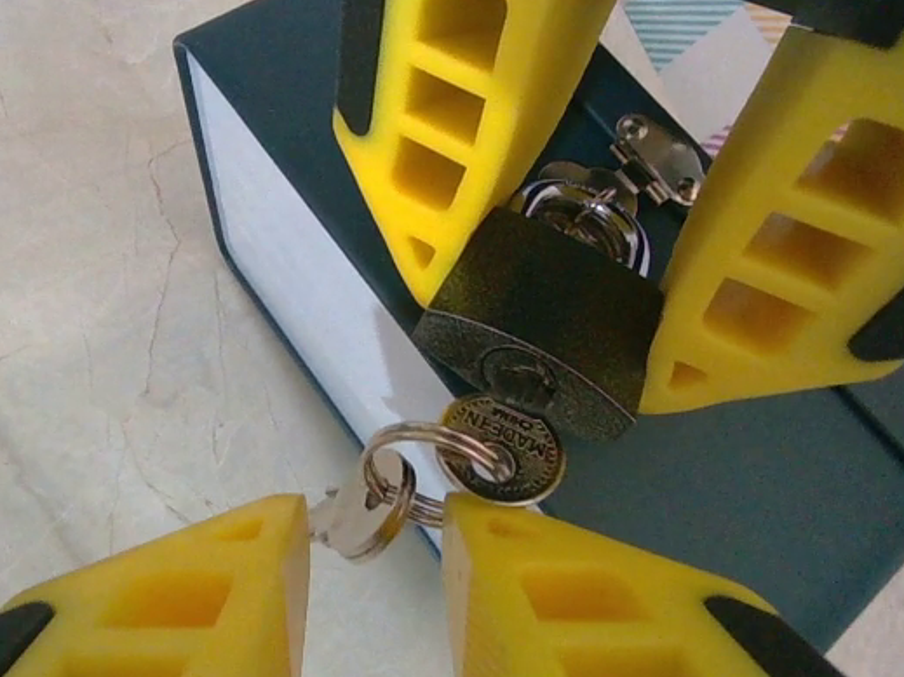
Q1. Where in the image do you see a dark blue box, and how far from the camera (in mm)?
A1. (269,181), 145 millimeters

Q2. Determine whether the padlock located at (544,319) is wider than 70 millimeters. (Y/N)
A2. N

Q3. Give the pixel coordinates of a silver spare key.
A3. (359,522)

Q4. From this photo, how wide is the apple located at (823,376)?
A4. not visible

